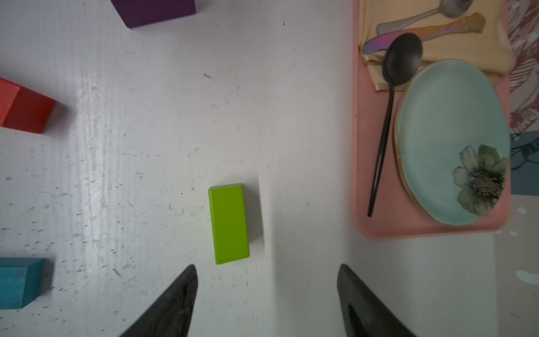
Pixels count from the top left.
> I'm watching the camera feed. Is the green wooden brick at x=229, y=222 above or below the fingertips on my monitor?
above
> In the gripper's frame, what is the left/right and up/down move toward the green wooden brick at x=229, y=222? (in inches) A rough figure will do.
left 1 inch, then down 1 inch
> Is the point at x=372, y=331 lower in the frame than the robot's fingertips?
yes
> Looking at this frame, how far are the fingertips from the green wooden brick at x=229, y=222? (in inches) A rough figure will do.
~3 inches
